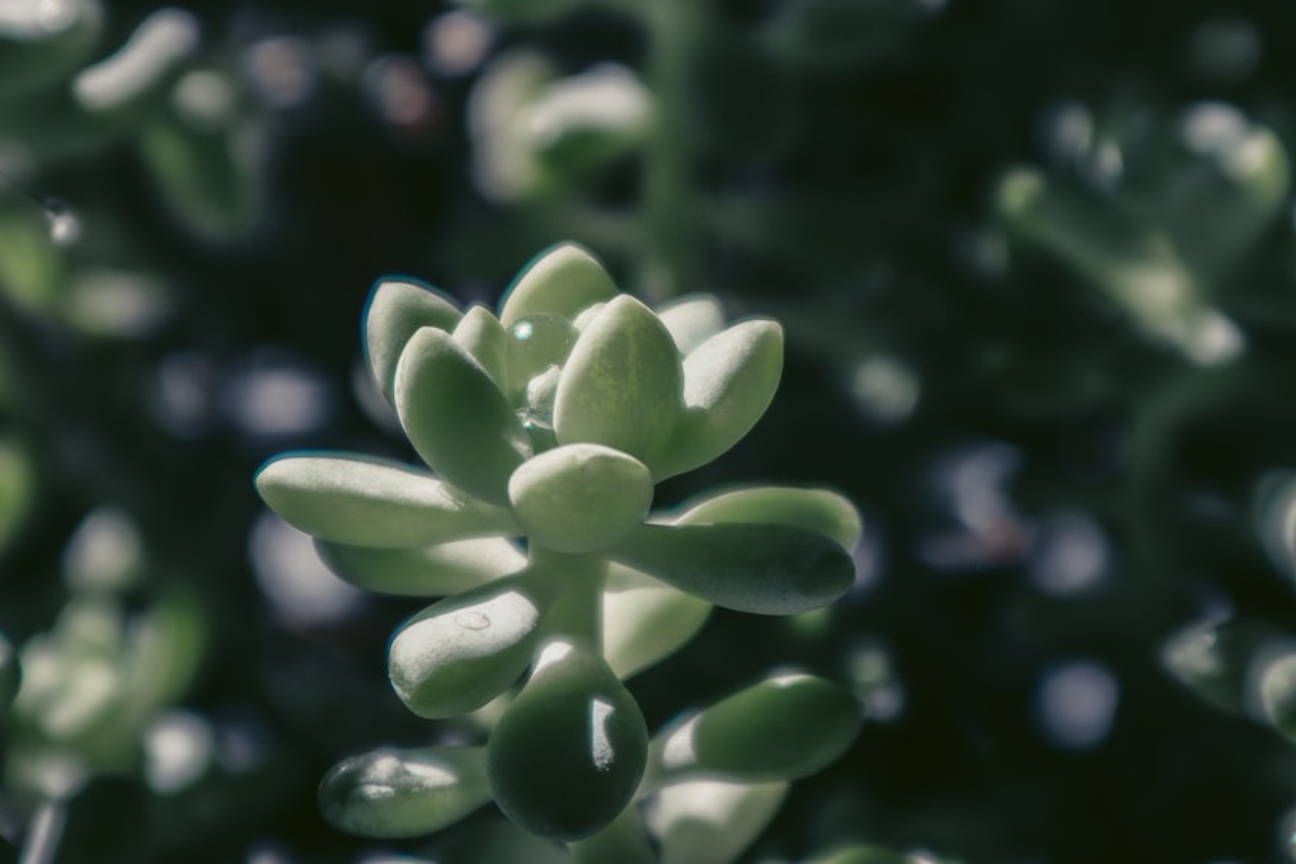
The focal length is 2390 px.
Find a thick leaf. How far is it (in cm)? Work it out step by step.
Position in the image: (375, 503)
Endpoints: (257, 482), (517, 527)
Span in the image = √((517 - 257)² + (527 - 482)²) = 264 px
Real span ≈ 1.9 cm
Depth = focal length × real span / span in the image = 2390 × 1.9 / 264 = 17.2 cm
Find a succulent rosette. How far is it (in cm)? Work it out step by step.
Position in the image: (570, 552)
Endpoints: (524, 271), (610, 828)
Span in the image = √((610 - 524)² + (828 - 271)²) = 564 px
Real span ≈ 3.9 cm
Depth = focal length × real span / span in the image = 2390 × 3.9 / 564 = 16.5 cm
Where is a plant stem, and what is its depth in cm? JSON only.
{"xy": [573, 595], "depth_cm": 17.3}
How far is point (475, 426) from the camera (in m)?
0.165
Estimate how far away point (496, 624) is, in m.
0.162
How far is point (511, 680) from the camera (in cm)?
16.3
